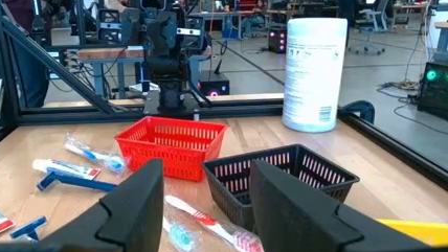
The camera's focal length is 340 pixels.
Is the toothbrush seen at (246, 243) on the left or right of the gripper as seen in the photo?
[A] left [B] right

[B]

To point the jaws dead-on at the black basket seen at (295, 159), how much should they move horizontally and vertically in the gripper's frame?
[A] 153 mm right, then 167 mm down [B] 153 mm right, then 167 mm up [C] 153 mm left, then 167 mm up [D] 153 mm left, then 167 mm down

[A]

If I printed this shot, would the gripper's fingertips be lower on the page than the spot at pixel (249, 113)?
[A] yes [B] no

[A]

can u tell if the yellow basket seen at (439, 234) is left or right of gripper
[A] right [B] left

[A]

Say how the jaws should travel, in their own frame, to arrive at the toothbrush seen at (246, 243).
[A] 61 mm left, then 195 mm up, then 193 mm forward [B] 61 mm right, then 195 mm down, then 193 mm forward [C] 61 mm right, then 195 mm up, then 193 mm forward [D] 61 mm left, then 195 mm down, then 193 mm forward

[B]

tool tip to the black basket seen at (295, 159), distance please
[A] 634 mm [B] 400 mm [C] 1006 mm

[B]

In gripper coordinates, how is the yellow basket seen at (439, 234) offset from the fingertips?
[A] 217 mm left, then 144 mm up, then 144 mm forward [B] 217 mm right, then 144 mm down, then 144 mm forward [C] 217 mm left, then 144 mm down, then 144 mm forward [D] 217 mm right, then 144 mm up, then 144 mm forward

[B]

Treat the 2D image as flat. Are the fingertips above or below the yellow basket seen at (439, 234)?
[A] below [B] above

[B]

